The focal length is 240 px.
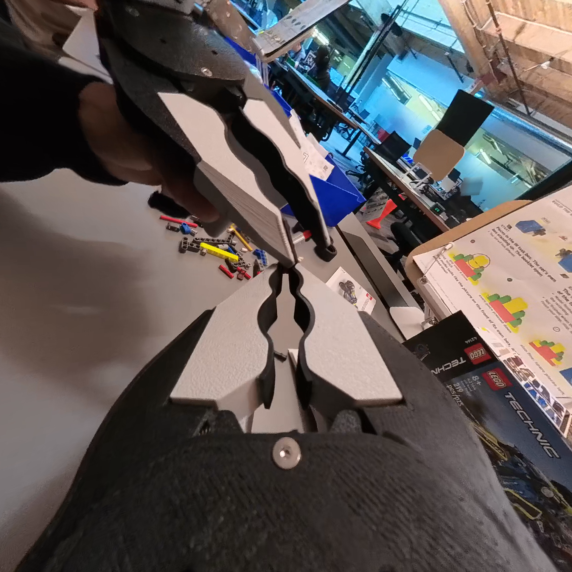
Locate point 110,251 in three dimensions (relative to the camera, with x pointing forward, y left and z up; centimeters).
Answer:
(25.2, 18.4, 3.6)

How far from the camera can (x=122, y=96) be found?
0.11 meters

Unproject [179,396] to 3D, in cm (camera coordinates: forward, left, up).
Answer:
(6.4, 2.8, -2.9)

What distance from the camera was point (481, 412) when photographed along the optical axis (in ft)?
0.90

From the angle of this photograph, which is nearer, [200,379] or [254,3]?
[200,379]

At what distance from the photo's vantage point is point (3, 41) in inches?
5.70

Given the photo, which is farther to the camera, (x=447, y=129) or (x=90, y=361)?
(x=447, y=129)

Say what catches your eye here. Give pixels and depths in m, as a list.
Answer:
- yellow beam [218, 251]: 0.329 m

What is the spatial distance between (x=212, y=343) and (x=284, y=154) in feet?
0.38

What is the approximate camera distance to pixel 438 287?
16.22 inches

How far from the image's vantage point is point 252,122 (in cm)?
13.8

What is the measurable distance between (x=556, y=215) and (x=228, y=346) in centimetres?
56.2

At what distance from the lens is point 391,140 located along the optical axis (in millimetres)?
3997

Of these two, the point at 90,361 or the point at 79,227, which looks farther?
the point at 79,227

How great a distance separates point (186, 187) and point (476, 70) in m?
7.63

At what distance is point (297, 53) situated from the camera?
12.086 feet

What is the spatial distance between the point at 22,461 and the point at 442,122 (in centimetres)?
235.3

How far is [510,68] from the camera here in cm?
470.7
